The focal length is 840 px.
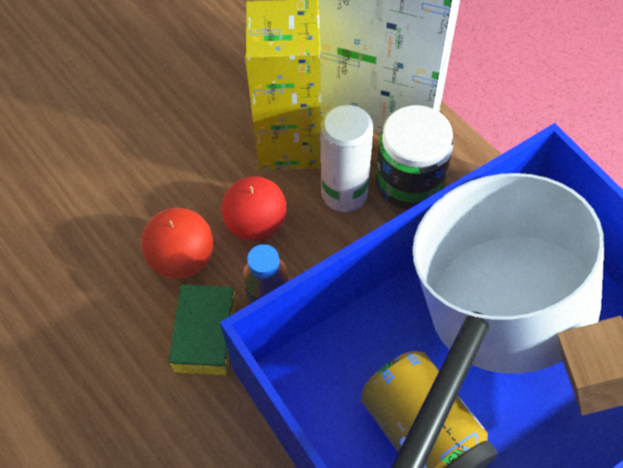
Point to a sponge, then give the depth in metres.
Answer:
(201, 330), 0.852 metres

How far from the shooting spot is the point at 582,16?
2107 millimetres

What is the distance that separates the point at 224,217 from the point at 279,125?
117 millimetres

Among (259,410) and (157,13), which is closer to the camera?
(259,410)

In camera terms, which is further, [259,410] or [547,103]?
[547,103]

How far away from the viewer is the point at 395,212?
3.131 ft

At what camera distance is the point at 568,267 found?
84.1cm

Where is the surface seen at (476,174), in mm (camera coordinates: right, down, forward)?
(164, -60, 835)

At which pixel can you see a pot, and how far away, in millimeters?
(501, 273), 858 millimeters

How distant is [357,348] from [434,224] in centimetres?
15.3

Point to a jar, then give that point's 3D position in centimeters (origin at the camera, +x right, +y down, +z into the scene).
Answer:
[413, 156], at (10.6, -8.0, 87.2)

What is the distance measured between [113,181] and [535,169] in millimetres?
481

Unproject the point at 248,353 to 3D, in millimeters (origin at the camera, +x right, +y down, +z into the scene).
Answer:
(-56, 106, 744)

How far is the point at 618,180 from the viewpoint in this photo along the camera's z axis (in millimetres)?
1861

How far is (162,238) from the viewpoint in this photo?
2.834 feet

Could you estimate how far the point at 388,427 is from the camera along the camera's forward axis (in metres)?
0.774

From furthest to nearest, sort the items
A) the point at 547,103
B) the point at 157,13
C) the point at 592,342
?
the point at 547,103 → the point at 157,13 → the point at 592,342

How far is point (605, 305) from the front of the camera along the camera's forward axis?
889 mm

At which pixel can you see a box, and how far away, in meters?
(284, 82), 0.850 meters

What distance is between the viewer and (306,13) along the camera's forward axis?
2.766 feet

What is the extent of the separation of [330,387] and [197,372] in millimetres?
137
